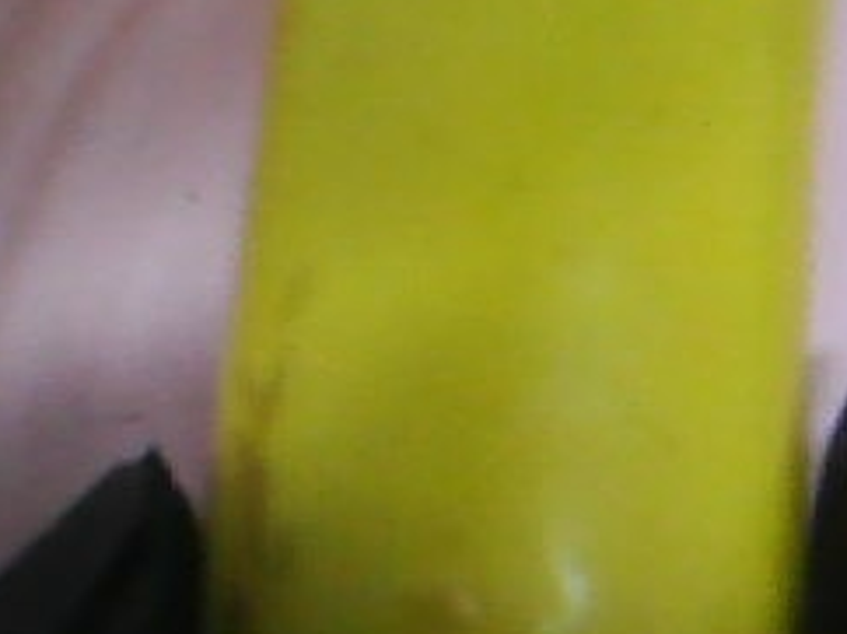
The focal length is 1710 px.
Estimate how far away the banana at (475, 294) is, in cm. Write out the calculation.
Physical size ≈ 3.8 cm
Edge pixels: (241, 292), (805, 297)
Apparent size = √((805 - 241)² + (297 - 292)²) = 564 px
Distance = focal length · physical size / apparent size = 1710 · 3.8 / 564 = 11.5 cm
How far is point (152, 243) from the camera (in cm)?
13.9
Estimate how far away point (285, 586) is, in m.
0.11
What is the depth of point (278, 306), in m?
0.11
